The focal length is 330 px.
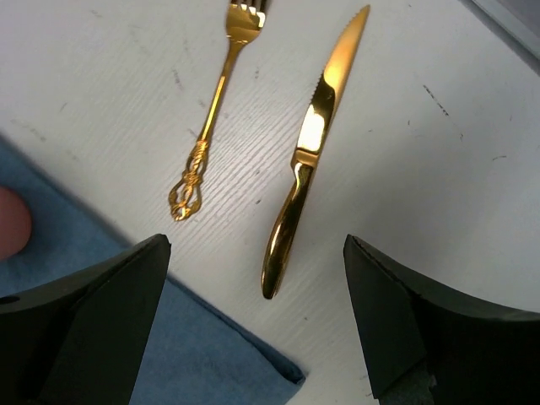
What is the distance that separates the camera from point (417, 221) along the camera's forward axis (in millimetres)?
235

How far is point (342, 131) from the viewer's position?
0.23 metres

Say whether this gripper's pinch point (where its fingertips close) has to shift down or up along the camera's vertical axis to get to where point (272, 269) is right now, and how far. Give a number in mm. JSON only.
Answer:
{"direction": "down", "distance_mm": 30}

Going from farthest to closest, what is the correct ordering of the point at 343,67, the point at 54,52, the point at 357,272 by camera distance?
the point at 54,52
the point at 343,67
the point at 357,272

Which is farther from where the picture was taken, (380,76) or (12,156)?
(12,156)

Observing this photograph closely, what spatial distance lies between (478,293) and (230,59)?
246mm

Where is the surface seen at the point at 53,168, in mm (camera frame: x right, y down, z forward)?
(-175, -32, 265)

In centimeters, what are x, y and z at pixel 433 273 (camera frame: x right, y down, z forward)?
(11.9, 4.8, 23.9)

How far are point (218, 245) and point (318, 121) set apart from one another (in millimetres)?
119

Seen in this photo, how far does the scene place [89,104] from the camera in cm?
25.4

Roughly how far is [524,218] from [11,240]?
381 mm

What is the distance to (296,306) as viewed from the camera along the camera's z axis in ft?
0.84

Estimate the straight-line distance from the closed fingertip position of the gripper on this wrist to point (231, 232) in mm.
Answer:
107

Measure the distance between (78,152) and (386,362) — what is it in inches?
10.39

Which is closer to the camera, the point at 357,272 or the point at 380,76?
the point at 357,272

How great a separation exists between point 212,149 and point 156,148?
0.04 metres

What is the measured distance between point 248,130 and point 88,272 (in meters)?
0.17

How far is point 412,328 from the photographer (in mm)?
82

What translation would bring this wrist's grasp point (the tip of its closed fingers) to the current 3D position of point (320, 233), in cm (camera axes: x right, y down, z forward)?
(4.3, 0.2, 9.6)

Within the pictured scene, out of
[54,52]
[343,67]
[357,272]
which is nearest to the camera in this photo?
[357,272]

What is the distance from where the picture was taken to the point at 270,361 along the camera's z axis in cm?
26.2

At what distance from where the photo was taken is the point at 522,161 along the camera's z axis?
22.2cm

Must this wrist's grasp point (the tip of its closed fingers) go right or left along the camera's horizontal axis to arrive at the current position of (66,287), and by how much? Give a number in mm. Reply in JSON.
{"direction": "left", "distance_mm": 47}

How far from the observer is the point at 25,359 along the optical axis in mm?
63

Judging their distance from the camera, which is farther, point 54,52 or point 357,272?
point 54,52

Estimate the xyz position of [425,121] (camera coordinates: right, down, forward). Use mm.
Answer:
(107, -59, 226)

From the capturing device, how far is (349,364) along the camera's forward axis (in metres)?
0.26
